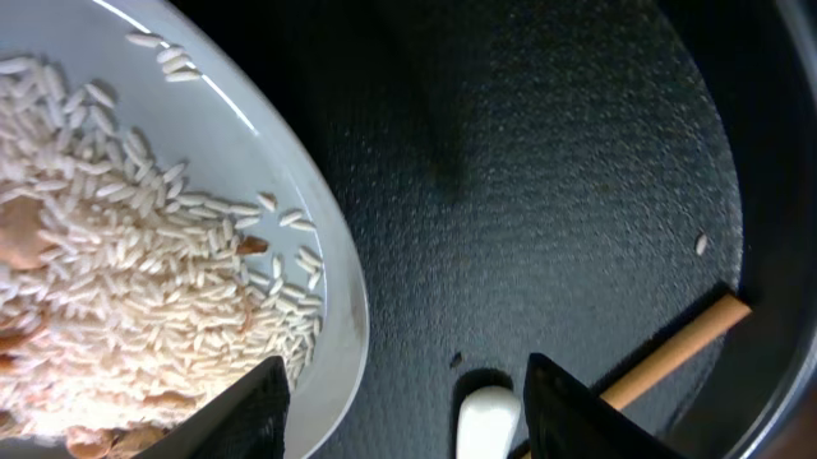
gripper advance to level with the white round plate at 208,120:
0.022 m
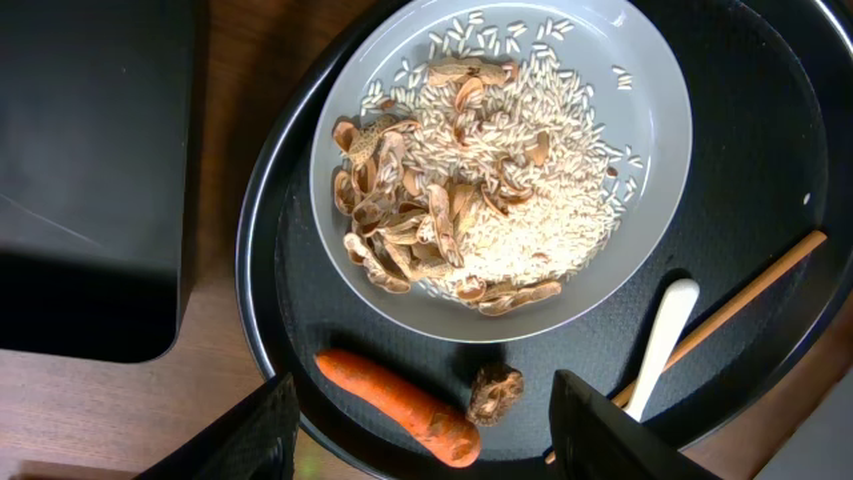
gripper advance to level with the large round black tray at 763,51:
0.164 m
